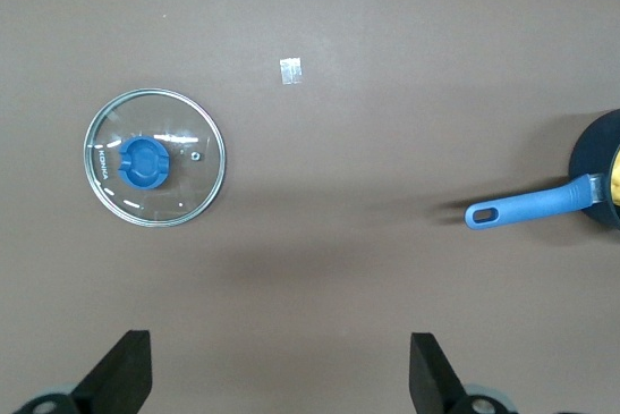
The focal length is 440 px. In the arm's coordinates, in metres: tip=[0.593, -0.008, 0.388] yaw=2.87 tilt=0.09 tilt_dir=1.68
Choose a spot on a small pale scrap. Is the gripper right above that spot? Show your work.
Small pale scrap: at (290, 66)
Spot straight below the gripper: (291, 168)
Gap right in the picture: about 0.002 m
Gap up in the picture: about 0.126 m
Picture right, in the arm's axes = (cos(yaw), sin(yaw)) = (cos(2.87), sin(2.87)) = (-0.963, 0.268)
Picture up, in the arm's axes = (-sin(yaw), cos(yaw)) = (-0.268, -0.963)
Move = gap right * picture right + gap up * picture up = 0.002 * (-0.963, 0.268) + 0.126 * (-0.268, -0.963) = (-0.036, -0.121) m
New position = tip + move = (0.593, -0.008) + (-0.036, -0.121) = (0.557, -0.129) m
Length of the move = sqrt((-0.036)^2 + (-0.121)^2) = 0.126 m
Lined up (within 0.02 m)? 0.126 >= 0.02, so no
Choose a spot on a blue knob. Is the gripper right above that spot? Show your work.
Blue knob: at (144, 157)
Spot straight below the gripper: (291, 168)
Gap right in the picture: about -0.167 m
Gap up in the picture: about 0.025 m
Picture right, in the arm's axes = (cos(yaw), sin(yaw)) = (cos(2.87), sin(2.87)) = (-0.963, 0.268)
Picture up, in the arm's axes = (-sin(yaw), cos(yaw)) = (-0.268, -0.963)
Move = gap right * picture right + gap up * picture up = -0.167 * (-0.963, 0.268) + 0.025 * (-0.268, -0.963) = (0.154, -0.069) m
New position = tip + move = (0.593, -0.008) + (0.154, -0.069) = (0.747, -0.077) m
Length of the move = sqrt(0.154^2 + (-0.069)^2) = 0.169 m
Lined up (within 0.02 m)? 0.169 >= 0.02, so no
